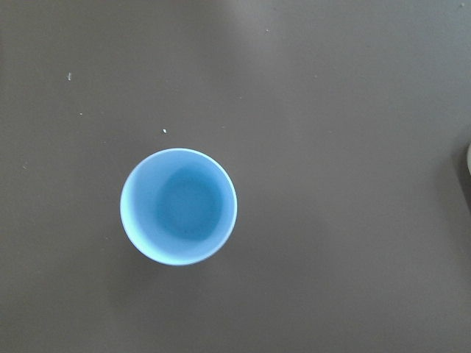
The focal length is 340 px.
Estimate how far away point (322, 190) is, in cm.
30.8
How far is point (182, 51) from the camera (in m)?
0.32
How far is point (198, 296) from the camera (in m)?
0.30
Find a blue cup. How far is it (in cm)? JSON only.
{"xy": [179, 206], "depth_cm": 29.9}
